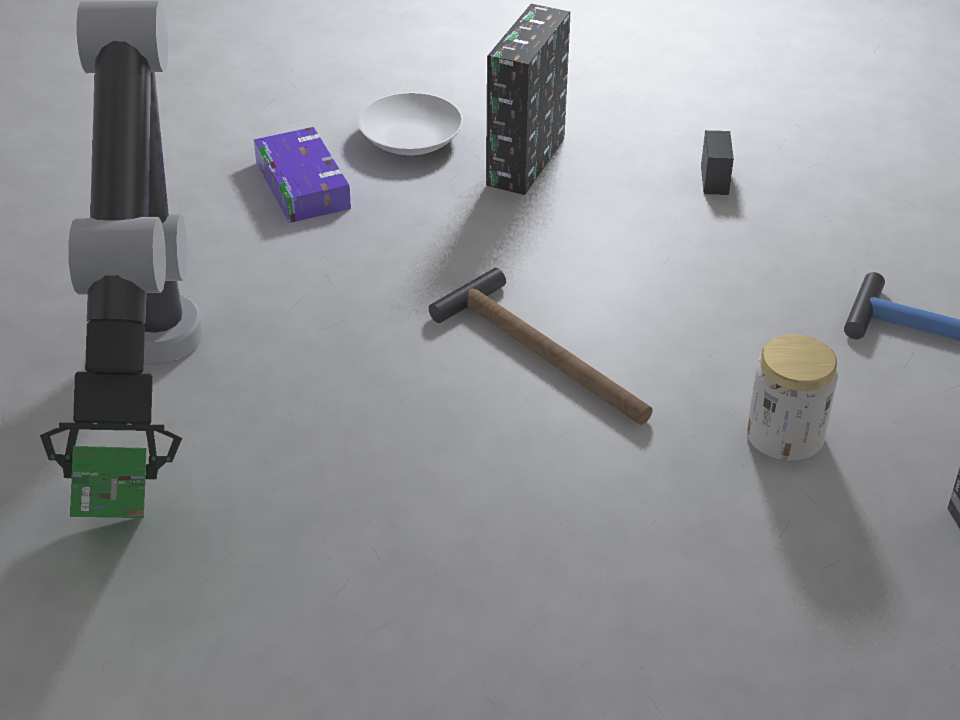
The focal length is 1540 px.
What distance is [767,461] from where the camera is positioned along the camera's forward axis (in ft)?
5.743

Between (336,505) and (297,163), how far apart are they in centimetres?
61.9

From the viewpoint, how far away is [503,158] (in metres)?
2.119

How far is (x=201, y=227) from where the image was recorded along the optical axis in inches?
82.03

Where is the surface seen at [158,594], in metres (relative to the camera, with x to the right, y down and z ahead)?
(-0.334, 0.243, 1.598)

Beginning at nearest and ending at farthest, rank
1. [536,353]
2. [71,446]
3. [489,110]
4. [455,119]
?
[71,446]
[536,353]
[489,110]
[455,119]

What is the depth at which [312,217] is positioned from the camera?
210.0 centimetres

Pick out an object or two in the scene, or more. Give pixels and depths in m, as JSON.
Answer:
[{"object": "box", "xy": [717, 162], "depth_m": 2.113}]

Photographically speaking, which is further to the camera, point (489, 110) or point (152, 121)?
point (489, 110)

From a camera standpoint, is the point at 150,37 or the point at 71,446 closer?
the point at 71,446

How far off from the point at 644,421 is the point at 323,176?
1.985 feet

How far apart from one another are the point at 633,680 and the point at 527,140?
0.842 meters

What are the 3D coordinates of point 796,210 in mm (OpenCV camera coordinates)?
(436, -206, 2121)

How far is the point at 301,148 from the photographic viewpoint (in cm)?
215.7

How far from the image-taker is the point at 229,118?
2290mm

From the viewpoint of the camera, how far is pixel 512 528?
5.481ft

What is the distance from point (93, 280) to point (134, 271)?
4.4cm

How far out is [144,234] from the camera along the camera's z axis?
5.175 feet
